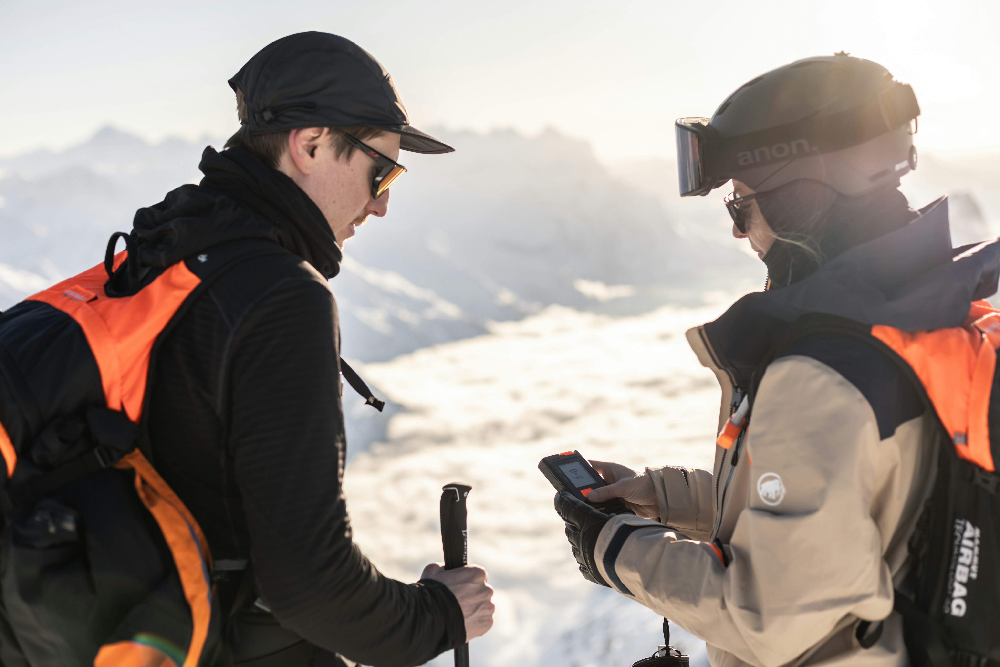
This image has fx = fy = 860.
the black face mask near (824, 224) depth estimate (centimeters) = 100.9
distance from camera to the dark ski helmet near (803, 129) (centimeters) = 103.9
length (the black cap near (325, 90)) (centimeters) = 26.1
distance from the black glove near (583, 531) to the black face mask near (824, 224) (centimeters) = 48.1
